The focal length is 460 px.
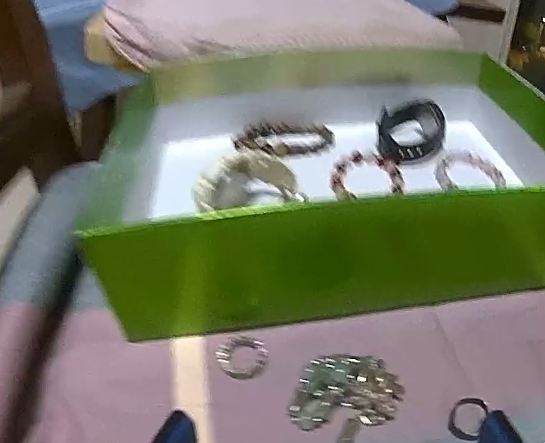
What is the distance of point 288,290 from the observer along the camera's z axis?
0.678ft

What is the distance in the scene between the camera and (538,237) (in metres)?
0.199

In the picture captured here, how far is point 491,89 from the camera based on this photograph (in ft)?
1.104

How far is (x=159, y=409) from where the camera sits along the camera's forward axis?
7.46 inches

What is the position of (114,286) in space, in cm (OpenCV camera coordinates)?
(-7.1, 2.7, 19.5)

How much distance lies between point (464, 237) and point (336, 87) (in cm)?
20.2

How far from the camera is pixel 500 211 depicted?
0.186m

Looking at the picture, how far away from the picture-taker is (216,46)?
37.4 cm

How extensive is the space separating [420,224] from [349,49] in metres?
0.203

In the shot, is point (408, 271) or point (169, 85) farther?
point (169, 85)

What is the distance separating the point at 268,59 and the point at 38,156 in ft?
0.593

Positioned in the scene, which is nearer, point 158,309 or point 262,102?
point 158,309

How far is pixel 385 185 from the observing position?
1.006ft

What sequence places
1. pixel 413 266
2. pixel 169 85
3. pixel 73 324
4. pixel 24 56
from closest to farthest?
pixel 413 266 < pixel 73 324 < pixel 24 56 < pixel 169 85

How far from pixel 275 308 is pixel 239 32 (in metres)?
0.270

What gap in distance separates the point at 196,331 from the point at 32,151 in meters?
0.160

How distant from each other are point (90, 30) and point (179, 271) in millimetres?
372

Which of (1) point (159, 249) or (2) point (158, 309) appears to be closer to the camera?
(1) point (159, 249)

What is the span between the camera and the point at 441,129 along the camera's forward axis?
1.079ft

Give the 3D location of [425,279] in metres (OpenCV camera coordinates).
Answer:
(0.074, 0.027, 0.211)

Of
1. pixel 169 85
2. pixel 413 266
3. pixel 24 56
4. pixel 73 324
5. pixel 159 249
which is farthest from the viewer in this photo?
pixel 169 85

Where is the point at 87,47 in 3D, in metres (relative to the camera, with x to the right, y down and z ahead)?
(-0.204, -0.195, 0.446)

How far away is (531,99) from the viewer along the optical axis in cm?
28.1
